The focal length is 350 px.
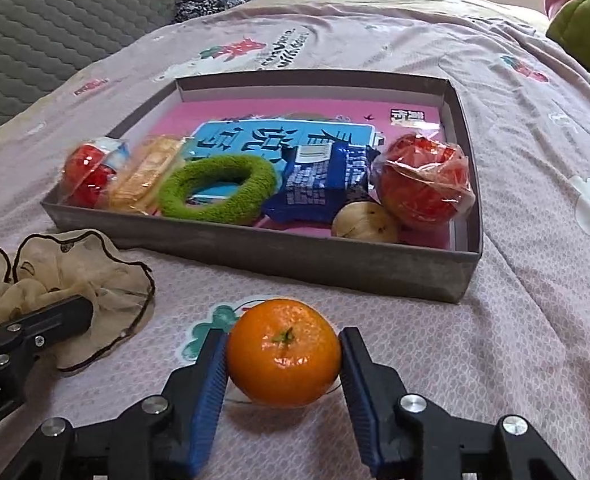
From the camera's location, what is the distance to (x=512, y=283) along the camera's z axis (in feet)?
0.514

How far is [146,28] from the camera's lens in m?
0.936

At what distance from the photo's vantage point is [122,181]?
0.221 metres

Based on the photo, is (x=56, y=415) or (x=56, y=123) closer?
(x=56, y=415)

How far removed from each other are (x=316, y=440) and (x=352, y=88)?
0.991 feet

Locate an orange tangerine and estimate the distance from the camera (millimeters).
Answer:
[282, 351], 100 millimeters

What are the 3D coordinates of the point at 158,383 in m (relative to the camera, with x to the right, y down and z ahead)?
(-0.059, 0.063, 0.135)

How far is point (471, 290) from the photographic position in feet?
0.522

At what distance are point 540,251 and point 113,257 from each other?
0.786ft

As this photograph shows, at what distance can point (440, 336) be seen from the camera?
145mm

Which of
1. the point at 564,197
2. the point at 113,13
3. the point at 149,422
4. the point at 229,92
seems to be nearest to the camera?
the point at 149,422

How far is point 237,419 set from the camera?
0.123 metres

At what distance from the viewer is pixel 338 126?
28.6cm

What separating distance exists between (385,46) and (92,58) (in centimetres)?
80.5

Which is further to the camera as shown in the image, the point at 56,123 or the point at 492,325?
the point at 56,123

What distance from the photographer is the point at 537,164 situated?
226 millimetres

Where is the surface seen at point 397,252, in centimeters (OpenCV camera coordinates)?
(4.5, 0.5, 14.9)

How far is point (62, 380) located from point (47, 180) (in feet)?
0.788
